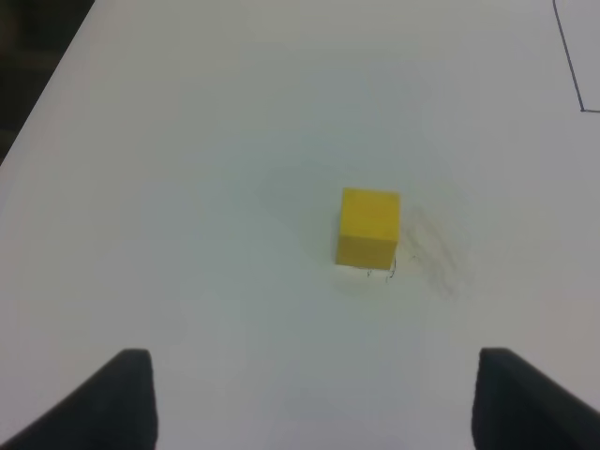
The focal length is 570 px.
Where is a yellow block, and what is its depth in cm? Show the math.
Location: (368, 228)
Edge pixels: (364, 268), (373, 190)
Apparent size = sqrt((373 - 364)^2 + (268 - 190)^2) = 79 px
Physical size ≈ 5.6 cm
Depth = focal length * physical size / apparent size = 570 * 5.6 / 79 = 40.4 cm
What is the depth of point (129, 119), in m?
0.493
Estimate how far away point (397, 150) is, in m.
0.475
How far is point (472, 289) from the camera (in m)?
0.400
